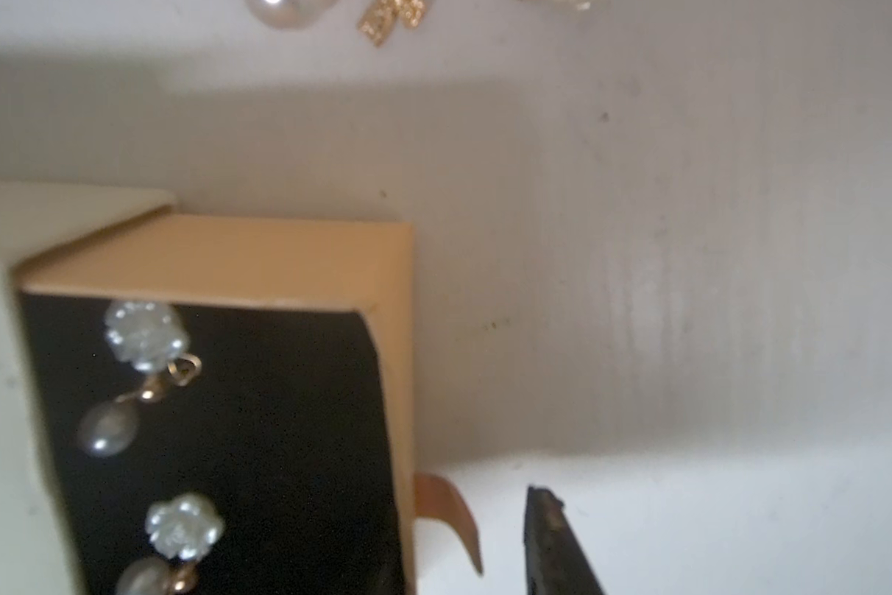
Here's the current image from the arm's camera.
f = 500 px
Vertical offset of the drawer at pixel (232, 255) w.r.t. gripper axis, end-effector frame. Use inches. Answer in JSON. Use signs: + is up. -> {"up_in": 2.1}
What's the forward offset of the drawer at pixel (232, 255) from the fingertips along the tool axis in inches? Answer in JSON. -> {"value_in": 0.2}
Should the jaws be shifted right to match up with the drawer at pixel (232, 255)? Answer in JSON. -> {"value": false}
